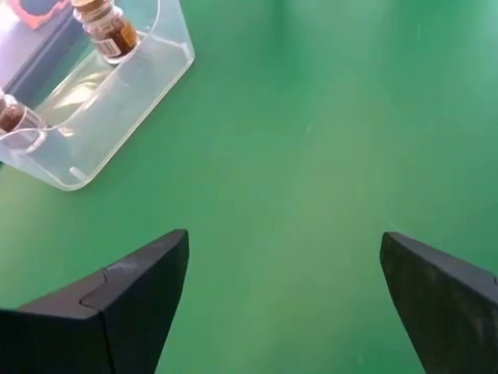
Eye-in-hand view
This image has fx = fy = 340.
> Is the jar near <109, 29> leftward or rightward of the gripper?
left
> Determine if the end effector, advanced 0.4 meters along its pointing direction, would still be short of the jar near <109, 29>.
No
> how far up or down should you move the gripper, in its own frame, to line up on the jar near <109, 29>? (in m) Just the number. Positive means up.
0.090
